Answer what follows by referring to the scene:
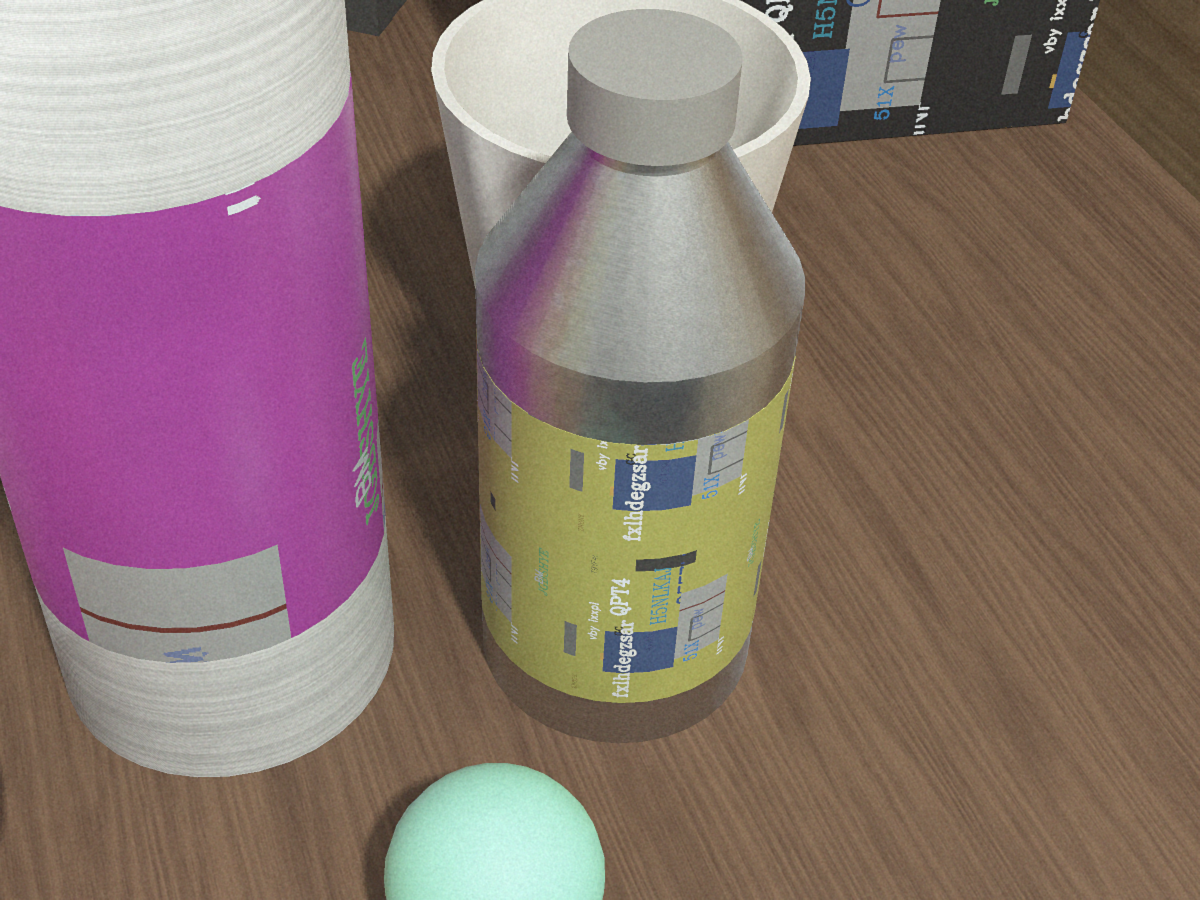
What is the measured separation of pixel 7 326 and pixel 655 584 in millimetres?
133

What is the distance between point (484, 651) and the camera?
38.3cm

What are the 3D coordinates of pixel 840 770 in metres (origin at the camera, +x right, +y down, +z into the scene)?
(0.054, 0.071, 0.363)

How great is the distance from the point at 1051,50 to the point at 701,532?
0.288m

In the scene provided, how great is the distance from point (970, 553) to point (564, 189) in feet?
0.569

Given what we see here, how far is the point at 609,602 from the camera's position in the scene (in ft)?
1.091

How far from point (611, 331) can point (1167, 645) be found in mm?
183

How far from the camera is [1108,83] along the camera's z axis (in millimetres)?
601

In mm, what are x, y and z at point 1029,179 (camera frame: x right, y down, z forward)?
(140, -88, 532)

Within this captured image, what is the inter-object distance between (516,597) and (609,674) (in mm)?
26

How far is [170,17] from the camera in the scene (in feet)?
0.764

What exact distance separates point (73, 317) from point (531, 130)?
195mm

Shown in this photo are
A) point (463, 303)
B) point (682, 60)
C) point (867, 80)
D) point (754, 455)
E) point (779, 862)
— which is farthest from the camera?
point (867, 80)

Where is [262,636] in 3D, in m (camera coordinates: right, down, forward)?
(-0.068, 0.038, 0.328)

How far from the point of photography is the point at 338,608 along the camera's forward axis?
34.0 centimetres

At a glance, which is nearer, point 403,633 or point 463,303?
point 403,633

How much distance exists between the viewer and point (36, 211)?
0.251 metres

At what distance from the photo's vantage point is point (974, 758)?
367 mm

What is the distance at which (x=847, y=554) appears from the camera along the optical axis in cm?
41.0

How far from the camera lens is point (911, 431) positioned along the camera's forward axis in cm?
44.4

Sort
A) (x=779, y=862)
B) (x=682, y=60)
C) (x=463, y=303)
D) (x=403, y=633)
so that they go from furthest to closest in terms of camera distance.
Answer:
(x=463, y=303)
(x=403, y=633)
(x=779, y=862)
(x=682, y=60)

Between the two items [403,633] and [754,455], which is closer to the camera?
[754,455]
